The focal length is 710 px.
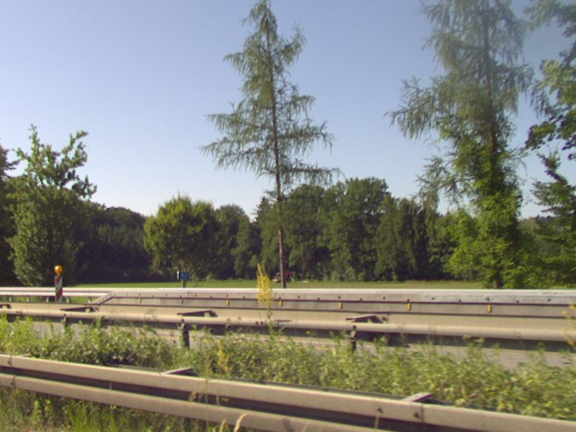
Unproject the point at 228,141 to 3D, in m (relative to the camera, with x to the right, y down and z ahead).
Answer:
(-2.13, -2.50, 24.95)

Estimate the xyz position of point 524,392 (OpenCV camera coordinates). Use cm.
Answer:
(135, 100, 425)

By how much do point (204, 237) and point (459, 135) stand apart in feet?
37.8

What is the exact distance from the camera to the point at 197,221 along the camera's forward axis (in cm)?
2899

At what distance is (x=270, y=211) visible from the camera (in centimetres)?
2462

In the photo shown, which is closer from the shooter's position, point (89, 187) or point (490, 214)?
point (490, 214)

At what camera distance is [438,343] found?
6109 mm

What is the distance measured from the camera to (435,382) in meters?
5.44

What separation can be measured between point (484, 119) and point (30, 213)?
20.2 metres

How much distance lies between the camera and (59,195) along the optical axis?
30.9 metres

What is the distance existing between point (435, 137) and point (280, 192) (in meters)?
5.93

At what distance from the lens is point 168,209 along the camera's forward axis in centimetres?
2919

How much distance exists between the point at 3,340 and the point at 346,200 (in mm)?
17998

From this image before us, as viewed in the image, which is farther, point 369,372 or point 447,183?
point 447,183

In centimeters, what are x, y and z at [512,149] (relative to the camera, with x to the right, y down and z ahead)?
(594, -171, 2026)

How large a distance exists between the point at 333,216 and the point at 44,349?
18.4 metres

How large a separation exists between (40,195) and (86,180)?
2.22m

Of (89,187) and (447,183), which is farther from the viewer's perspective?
(89,187)

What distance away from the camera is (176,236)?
28842 mm

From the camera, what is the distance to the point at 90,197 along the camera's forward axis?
3256 cm

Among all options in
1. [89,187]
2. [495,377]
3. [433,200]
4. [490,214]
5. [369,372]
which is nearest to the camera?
[495,377]

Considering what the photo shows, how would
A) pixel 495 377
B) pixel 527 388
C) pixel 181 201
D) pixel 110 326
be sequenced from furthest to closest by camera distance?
pixel 181 201 → pixel 110 326 → pixel 495 377 → pixel 527 388

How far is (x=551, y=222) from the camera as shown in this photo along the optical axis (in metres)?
22.5
